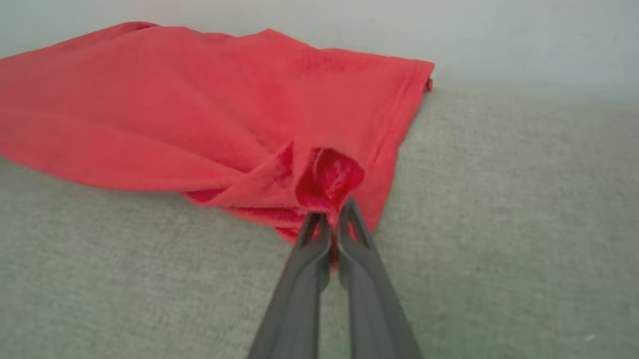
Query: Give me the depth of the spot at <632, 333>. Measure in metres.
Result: 0.099
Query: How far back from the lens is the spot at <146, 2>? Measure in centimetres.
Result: 36.2
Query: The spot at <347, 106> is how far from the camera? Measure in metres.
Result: 0.195
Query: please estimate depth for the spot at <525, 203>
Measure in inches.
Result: 5.4
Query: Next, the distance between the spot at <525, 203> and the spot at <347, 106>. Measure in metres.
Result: 0.117
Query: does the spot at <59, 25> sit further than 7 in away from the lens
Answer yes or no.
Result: yes
